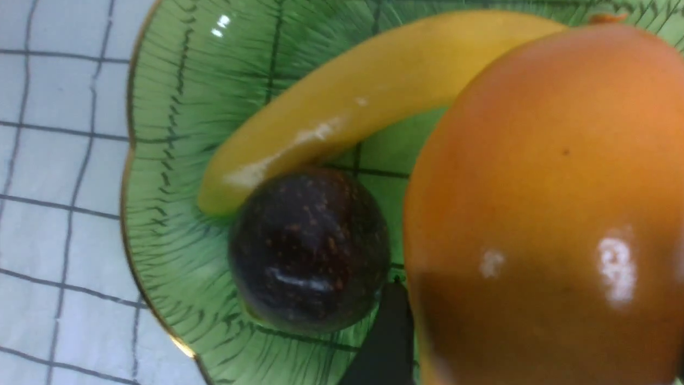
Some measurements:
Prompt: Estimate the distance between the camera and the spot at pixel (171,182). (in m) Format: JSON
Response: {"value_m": 0.235}

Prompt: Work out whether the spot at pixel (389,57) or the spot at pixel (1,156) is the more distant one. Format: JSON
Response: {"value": "spot at pixel (1,156)"}

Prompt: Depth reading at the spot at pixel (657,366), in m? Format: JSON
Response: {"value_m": 0.087}

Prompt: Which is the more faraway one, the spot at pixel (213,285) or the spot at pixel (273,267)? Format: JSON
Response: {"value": "spot at pixel (213,285)"}

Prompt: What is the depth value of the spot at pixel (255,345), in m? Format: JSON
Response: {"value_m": 0.222}

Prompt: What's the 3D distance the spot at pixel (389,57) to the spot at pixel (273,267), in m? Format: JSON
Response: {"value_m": 0.093}

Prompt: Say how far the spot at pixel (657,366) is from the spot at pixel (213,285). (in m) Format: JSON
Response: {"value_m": 0.187}

